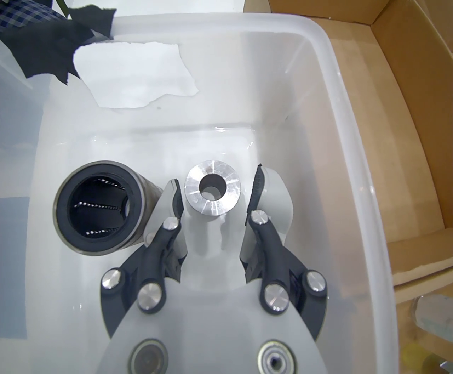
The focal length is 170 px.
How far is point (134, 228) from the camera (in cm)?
8.8
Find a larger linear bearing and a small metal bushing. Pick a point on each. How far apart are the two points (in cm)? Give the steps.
Larger linear bearing: pixel (99, 213), depth ≈ 11.3 cm
Small metal bushing: pixel (213, 206), depth ≈ 11.2 cm
Difference across the image ≈ 7.6 cm
Depth difference = 11.3 − 11.2 = 0.1 cm
Total distance = √(difference across the image² + depth difference²) = √(7.6² + 0.1²) = 7.6 cm
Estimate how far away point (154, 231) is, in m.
0.089
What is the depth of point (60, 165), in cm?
15.4
